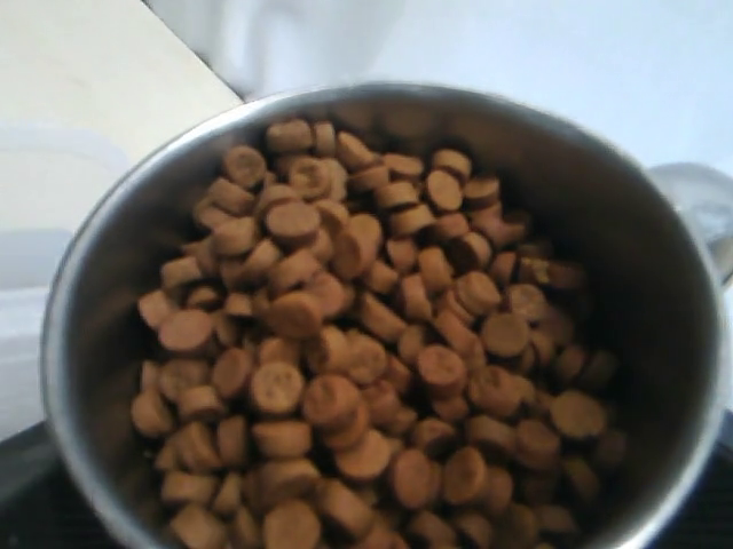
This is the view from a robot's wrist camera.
By my estimate, point (281, 530) is 5.1 centimetres from the camera.
From the viewpoint of this photo, point (715, 58) is 28.1 centimetres away.
The depth at point (730, 31) is 27.4 centimetres.
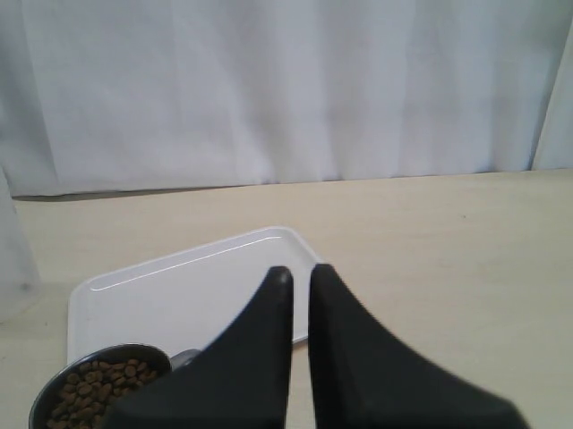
By my estimate, point (262, 15) is 52.8 centimetres from the camera.
From the viewpoint of this photo, point (448, 164) is 62.4 centimetres away.
The depth at point (194, 34) is 54.4 centimetres.
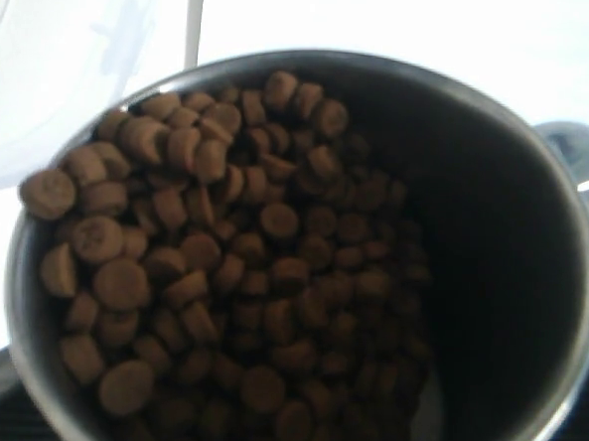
By my estimate, point (294, 9) is 33.4 centimetres from the camera.
From the viewpoint of this photo, point (508, 69) is 28.6 centimetres away.
The depth at point (47, 12) is 26.5 centimetres.
